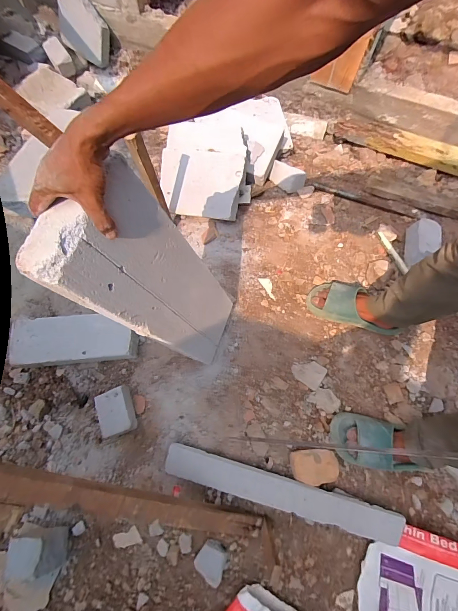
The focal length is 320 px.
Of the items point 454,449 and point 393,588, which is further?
point 393,588

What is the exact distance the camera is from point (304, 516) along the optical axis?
2.555ft

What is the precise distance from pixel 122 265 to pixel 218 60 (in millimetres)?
305

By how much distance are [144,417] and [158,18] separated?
63.05 inches

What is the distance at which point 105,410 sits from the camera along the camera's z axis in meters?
0.801

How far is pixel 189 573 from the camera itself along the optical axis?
767 millimetres

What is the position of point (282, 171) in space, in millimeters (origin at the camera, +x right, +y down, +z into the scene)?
(196, -491, 1159)

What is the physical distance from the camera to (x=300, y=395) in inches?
35.74

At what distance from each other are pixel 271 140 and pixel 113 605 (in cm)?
139.7

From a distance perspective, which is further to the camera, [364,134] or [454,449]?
[364,134]

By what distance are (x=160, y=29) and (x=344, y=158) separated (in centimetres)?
100.1

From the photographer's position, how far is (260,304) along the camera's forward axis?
1.001 meters

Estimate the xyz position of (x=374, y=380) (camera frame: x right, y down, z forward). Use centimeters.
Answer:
(42.8, 21.8, 92.6)

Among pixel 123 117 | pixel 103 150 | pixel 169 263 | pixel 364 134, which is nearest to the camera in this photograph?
pixel 123 117

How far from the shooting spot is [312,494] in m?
0.768

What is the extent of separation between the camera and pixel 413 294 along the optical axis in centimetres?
75.3

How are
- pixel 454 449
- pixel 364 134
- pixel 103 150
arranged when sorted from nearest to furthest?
pixel 103 150, pixel 454 449, pixel 364 134

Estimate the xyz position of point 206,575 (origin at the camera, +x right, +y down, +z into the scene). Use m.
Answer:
(-0.054, 0.638, 0.749)

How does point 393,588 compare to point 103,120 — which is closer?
point 103,120

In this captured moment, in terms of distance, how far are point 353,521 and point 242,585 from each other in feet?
0.998

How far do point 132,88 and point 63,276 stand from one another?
223 mm

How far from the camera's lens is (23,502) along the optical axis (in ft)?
1.641

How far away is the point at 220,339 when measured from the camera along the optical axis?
0.944m
